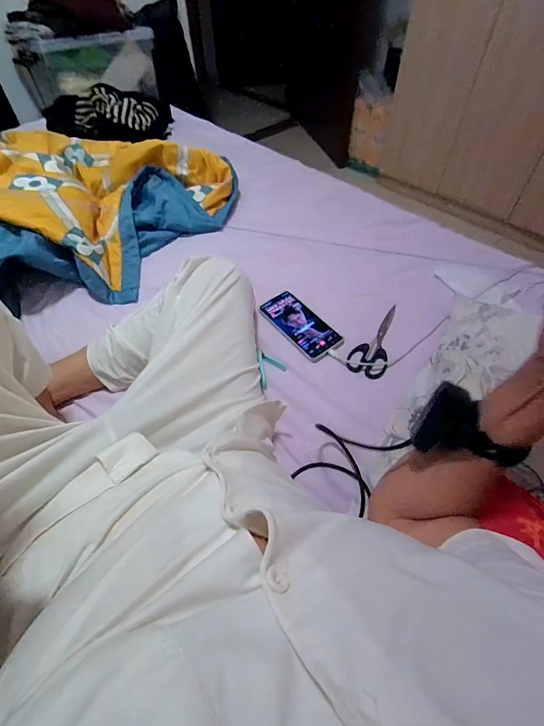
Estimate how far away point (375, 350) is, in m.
0.620
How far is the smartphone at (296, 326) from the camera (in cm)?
64.9
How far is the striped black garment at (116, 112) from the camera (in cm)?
111.2
